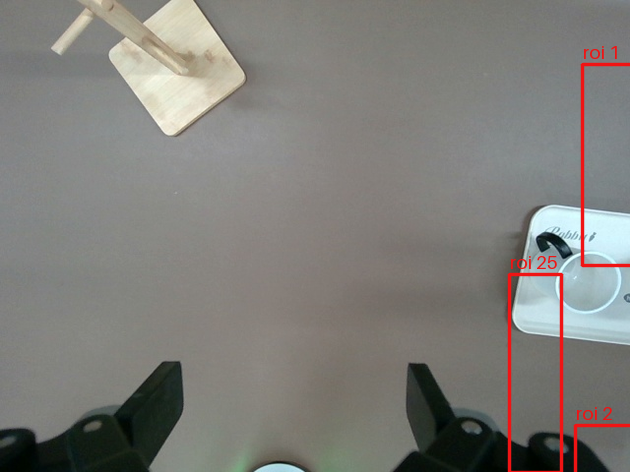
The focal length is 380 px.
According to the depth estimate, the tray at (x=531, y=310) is sixty-five centimetres from the camera.
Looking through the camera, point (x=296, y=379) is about sixty-eight centimetres away.
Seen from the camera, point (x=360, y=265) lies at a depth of sixty-five centimetres.
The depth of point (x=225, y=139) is sixty-two centimetres.
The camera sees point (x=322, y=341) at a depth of sixty-seven centimetres.
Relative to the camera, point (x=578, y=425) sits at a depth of sixty-eight centimetres.
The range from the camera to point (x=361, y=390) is sixty-eight centimetres.
